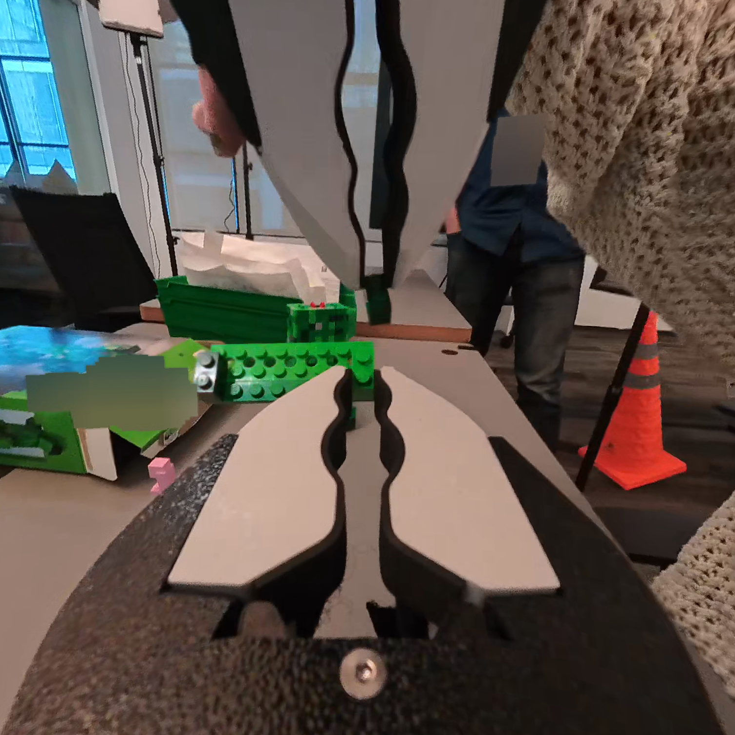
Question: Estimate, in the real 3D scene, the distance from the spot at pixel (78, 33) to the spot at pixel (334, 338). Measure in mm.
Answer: 4583 mm.

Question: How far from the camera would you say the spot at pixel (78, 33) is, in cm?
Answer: 340.3 cm.

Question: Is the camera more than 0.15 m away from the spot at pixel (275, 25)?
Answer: No.

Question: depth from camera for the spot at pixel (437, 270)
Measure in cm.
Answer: 407.5 cm.

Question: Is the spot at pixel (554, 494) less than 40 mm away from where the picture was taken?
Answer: No.

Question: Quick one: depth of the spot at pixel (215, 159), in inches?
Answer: 155.6 in.

